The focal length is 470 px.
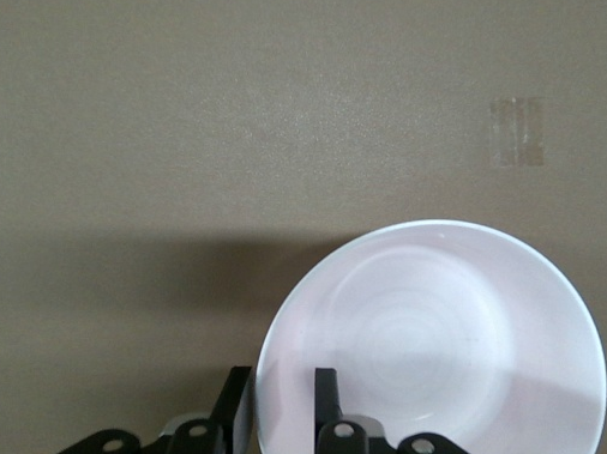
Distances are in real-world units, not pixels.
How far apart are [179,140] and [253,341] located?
0.290 feet

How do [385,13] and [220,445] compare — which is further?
[385,13]

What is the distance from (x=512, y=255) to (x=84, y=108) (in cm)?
17.2

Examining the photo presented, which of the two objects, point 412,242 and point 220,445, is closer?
point 220,445

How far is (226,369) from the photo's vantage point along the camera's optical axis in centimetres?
19.6

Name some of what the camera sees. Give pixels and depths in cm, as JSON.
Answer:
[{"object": "bowl", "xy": [440, 347], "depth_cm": 19.1}]

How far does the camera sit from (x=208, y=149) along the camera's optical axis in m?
0.19

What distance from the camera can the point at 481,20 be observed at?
188 mm

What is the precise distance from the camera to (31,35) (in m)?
0.18

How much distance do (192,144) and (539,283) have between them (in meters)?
0.14

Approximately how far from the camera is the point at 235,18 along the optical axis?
18.5 cm

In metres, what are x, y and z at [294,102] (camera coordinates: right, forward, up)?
(-0.004, 0.189, 0.051)

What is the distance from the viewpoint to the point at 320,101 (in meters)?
0.19

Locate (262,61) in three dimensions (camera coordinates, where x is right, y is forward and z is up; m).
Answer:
(-0.017, 0.187, 0.067)

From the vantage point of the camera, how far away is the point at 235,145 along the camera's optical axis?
0.621 ft

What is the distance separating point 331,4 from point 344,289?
11.6 cm

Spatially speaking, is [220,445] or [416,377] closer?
[220,445]

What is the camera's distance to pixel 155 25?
0.18 metres
